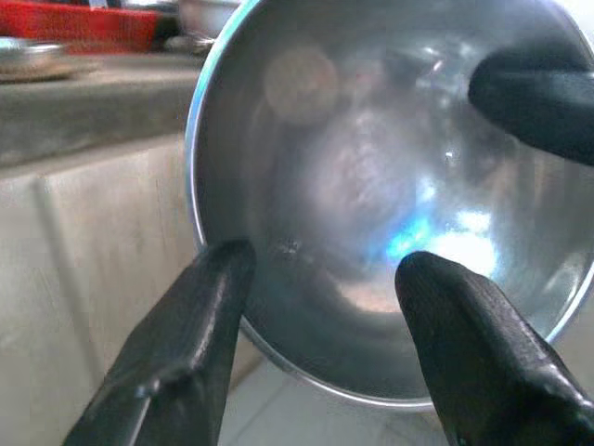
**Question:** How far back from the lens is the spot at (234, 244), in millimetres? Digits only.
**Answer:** 95

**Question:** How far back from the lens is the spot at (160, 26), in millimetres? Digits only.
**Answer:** 888

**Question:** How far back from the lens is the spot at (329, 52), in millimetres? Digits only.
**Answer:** 141

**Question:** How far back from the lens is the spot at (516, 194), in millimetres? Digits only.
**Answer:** 155

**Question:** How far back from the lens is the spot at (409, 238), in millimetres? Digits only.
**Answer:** 163

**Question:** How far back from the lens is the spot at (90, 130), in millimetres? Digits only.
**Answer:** 478

